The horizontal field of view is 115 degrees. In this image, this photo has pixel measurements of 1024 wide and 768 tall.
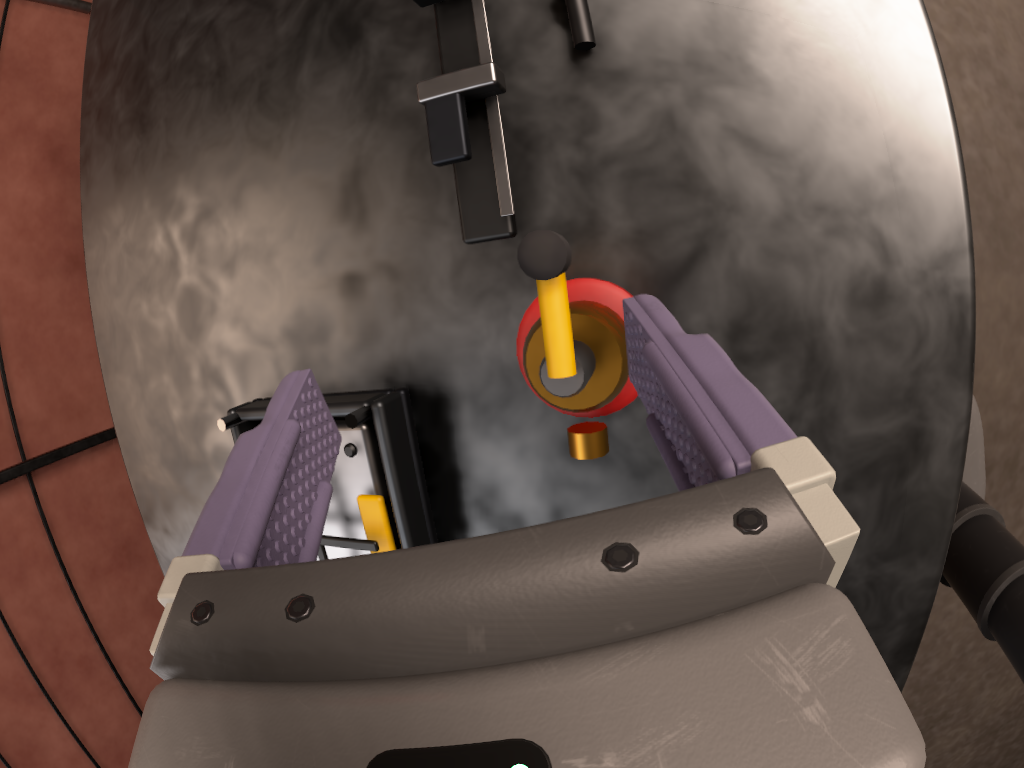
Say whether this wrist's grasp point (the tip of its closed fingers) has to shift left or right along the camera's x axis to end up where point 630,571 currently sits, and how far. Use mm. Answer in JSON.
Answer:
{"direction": "right", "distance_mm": 26}

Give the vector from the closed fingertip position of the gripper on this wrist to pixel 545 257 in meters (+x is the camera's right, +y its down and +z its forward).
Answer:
(0.029, -0.059, 0.093)

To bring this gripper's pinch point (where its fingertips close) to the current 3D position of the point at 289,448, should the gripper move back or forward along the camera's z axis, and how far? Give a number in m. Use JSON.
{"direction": "back", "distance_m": 0.037}

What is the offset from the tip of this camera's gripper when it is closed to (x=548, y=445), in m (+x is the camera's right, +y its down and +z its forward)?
(0.040, 0.051, 0.239)

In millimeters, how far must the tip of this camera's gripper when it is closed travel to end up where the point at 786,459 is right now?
97

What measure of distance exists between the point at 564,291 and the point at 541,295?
1.2cm

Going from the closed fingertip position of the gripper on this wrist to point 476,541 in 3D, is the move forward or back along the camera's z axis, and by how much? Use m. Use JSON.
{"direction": "back", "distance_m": 0.087}

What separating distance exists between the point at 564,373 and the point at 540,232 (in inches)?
2.94

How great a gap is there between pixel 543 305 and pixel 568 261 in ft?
0.088

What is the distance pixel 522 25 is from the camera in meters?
0.320

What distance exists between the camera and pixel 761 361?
331 mm

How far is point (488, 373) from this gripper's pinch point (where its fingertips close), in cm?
23.9

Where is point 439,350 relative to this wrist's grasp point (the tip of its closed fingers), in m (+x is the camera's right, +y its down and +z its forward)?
(-0.045, -0.023, 0.247)

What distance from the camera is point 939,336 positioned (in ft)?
0.932

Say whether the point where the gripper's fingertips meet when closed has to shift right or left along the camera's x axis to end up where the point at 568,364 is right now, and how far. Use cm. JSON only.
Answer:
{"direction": "right", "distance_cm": 4.2}

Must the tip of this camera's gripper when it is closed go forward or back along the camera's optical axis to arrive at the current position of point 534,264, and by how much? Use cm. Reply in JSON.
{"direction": "forward", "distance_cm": 9.5}

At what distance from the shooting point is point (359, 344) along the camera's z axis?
0.420 m

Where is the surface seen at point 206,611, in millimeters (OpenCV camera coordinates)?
(-45, 34, 61)

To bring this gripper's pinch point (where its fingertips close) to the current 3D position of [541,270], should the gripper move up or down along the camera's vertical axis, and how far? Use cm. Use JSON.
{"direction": "up", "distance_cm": 5.3}

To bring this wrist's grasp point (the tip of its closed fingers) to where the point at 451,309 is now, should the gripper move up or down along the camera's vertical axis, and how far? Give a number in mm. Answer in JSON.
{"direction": "up", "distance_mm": 54}
